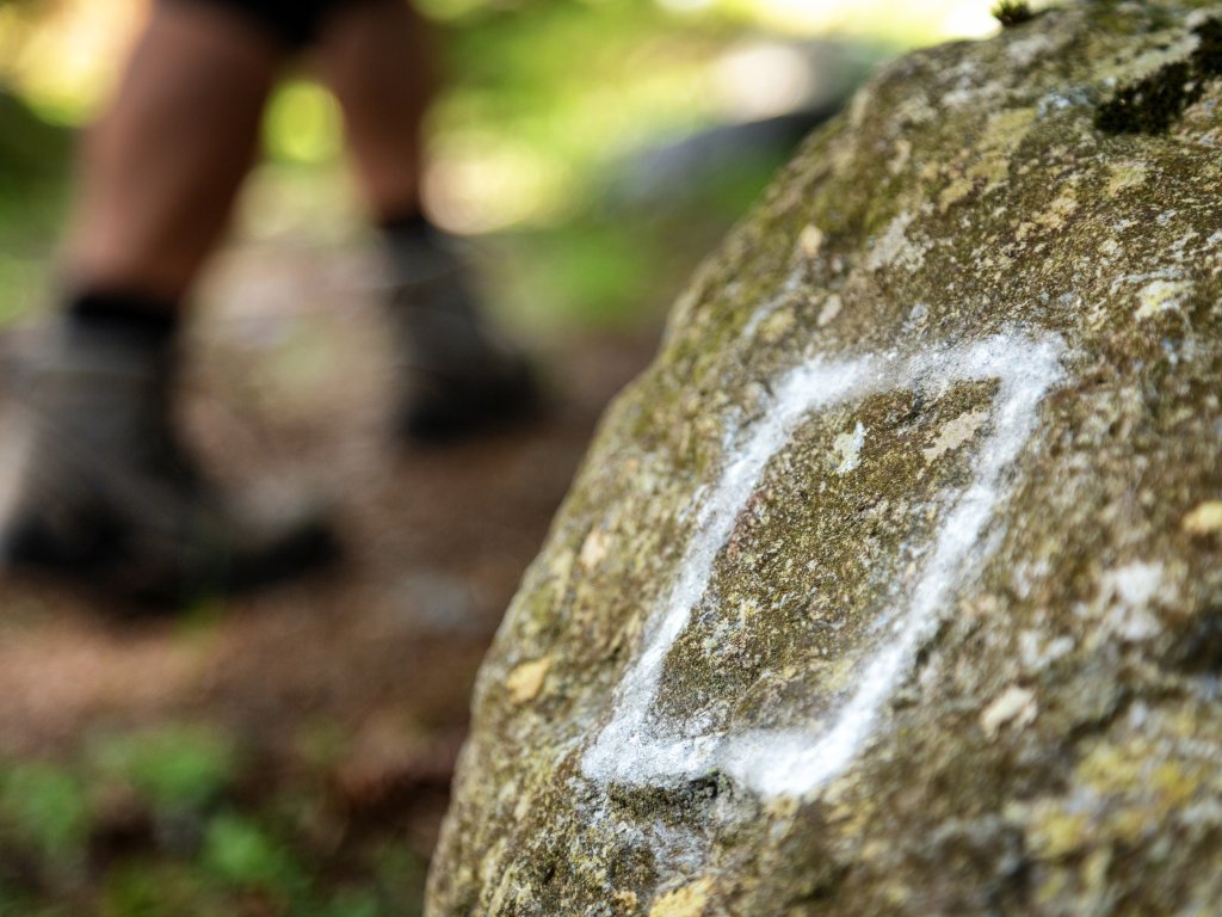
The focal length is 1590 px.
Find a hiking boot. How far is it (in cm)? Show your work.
Pixel: (451, 351)
Endpoints: (412, 241), (477, 431)
Apparent size = √((477 − 412)² + (431 − 241)²) = 201 px
Real size ≈ 18.5 cm
Depth = focal length × real size ÷ apparent size = 1590 × 18.5 ÷ 201 = 146.3 cm
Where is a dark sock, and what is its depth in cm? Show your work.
Pixel: (124, 315)
Endpoints: (67, 308), (179, 322)
Apparent size = √((179 − 67)² + (322 − 308)²) = 113 px
Real size ≈ 8.3 cm
Depth = focal length × real size ÷ apparent size = 1590 × 8.3 ÷ 113 = 116.8 cm
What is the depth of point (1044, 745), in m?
0.64
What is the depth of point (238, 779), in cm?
97.1
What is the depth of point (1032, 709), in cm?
64.5
